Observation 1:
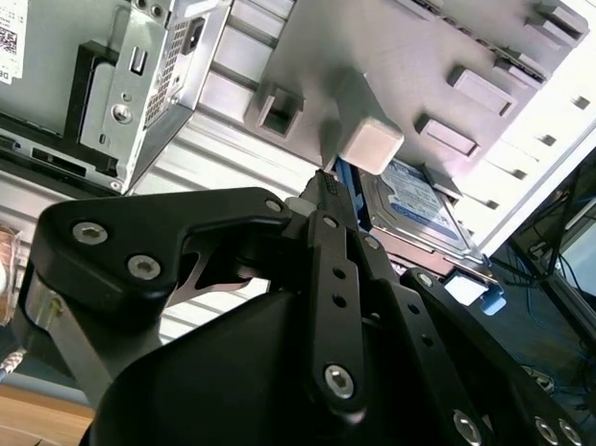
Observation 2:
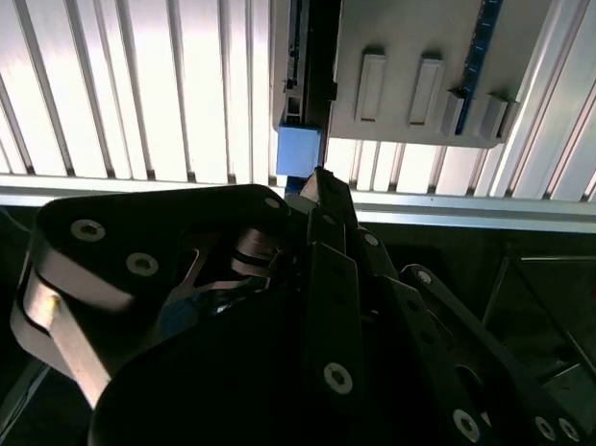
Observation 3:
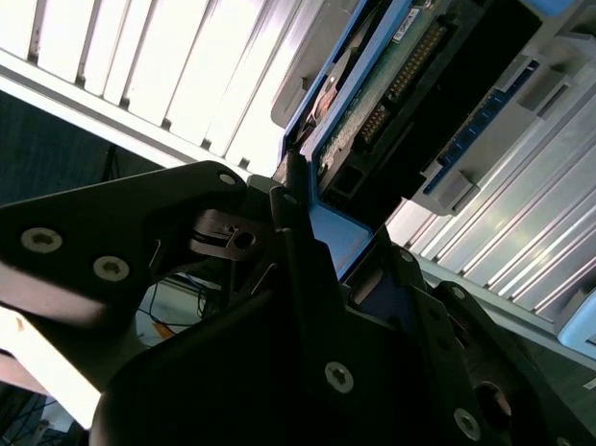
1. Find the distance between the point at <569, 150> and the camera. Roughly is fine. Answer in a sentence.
It's roughly 356 millimeters from the lens.
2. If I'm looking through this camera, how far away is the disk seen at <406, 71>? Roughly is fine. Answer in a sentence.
The depth is 115 millimeters.
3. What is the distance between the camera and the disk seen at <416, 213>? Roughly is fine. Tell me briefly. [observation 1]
271 millimeters.
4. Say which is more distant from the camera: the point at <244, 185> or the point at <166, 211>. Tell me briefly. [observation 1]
Probably the point at <244, 185>.
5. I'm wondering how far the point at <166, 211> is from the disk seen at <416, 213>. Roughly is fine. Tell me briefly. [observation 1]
Somewhere around 212 millimeters.
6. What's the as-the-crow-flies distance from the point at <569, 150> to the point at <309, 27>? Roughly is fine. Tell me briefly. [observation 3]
Roughly 269 millimeters in a straight line.
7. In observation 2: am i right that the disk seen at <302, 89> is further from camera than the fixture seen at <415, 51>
No
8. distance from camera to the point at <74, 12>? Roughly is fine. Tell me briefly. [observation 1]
Close to 165 millimeters.
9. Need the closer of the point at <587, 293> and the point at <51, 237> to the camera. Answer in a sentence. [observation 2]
I'd say the point at <51, 237>.
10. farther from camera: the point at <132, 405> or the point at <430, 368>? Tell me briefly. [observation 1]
Farther: the point at <430, 368>
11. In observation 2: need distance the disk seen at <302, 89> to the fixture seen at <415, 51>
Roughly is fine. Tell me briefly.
169 millimeters
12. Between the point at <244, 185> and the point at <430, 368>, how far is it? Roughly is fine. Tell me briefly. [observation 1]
Just about 328 millimeters.
